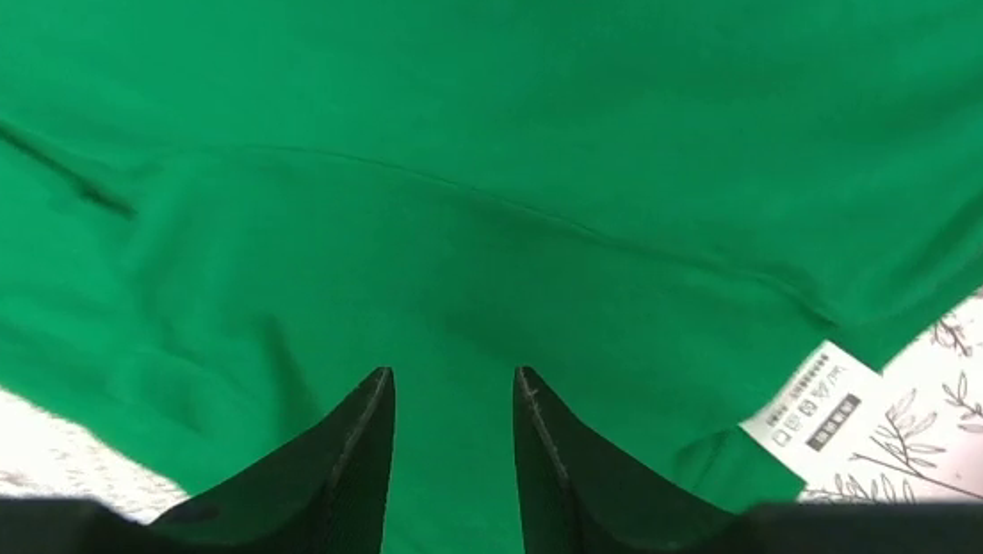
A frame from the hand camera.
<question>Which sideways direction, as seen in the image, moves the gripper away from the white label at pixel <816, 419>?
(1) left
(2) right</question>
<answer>1</answer>
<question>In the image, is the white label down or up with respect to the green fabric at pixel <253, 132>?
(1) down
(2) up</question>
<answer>1</answer>
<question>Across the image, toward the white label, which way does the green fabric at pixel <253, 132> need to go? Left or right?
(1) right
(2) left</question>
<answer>1</answer>
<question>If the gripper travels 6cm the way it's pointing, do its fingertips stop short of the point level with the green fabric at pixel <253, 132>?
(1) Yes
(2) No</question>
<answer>1</answer>
